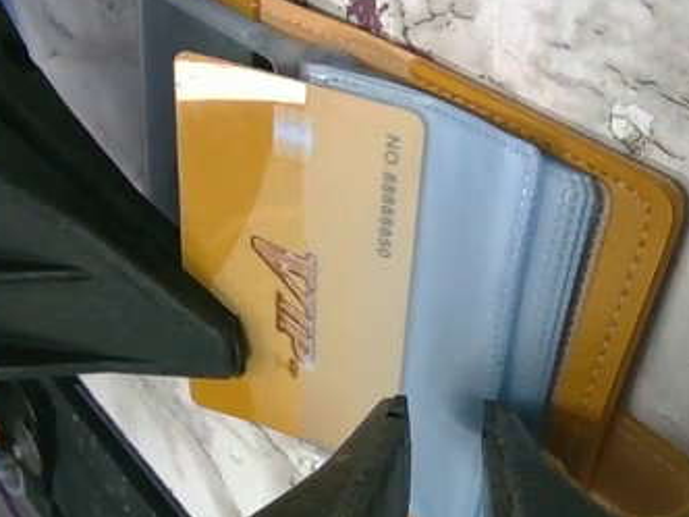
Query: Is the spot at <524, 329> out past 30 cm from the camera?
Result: No
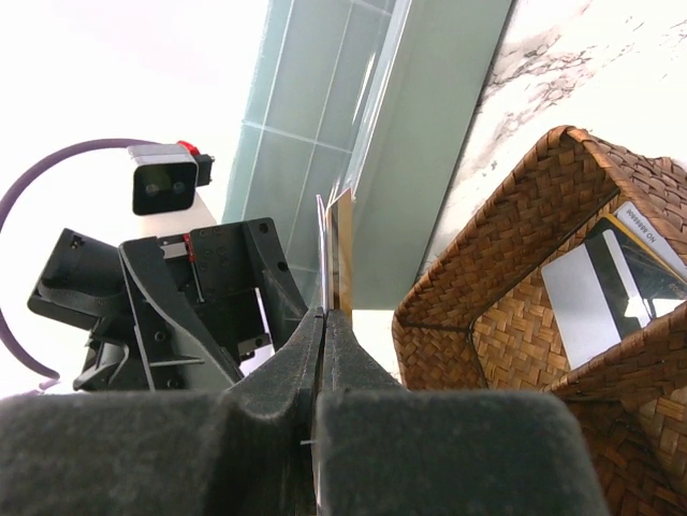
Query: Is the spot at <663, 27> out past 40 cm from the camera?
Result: No
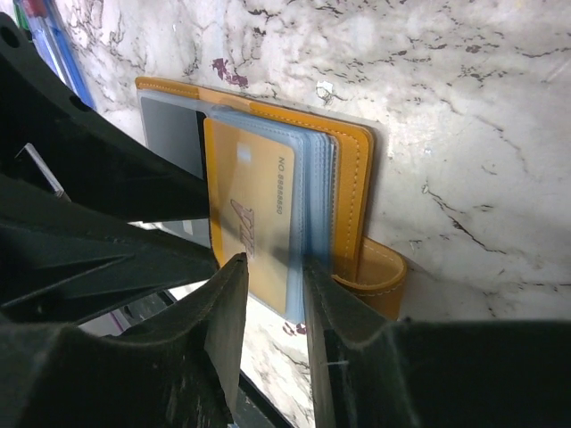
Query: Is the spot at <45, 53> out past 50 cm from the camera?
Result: No
